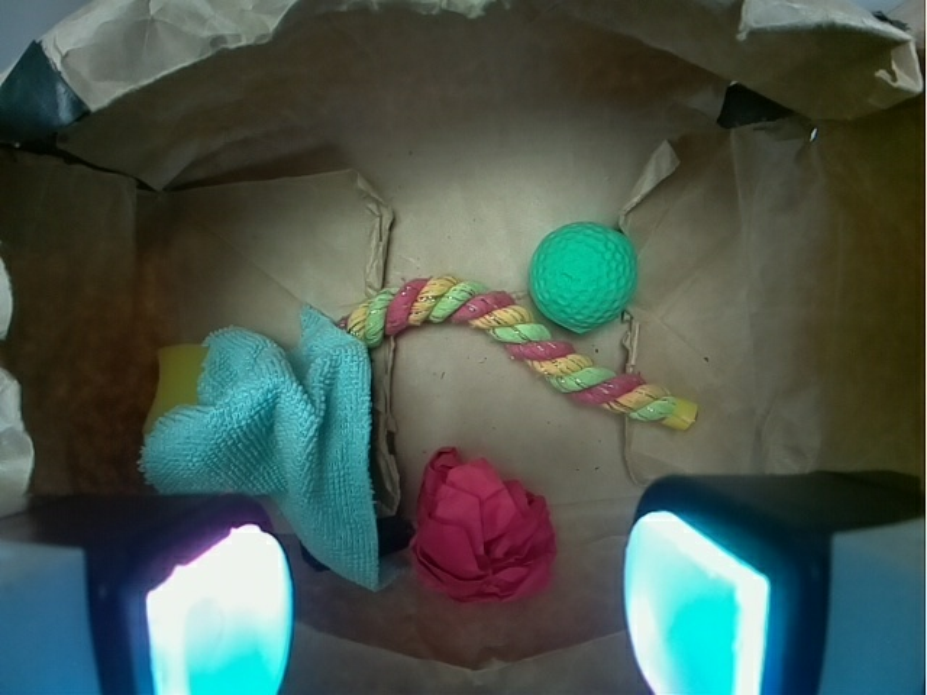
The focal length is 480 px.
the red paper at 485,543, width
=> 2.2 in.
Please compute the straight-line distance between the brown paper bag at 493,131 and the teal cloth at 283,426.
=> 5.6 in.
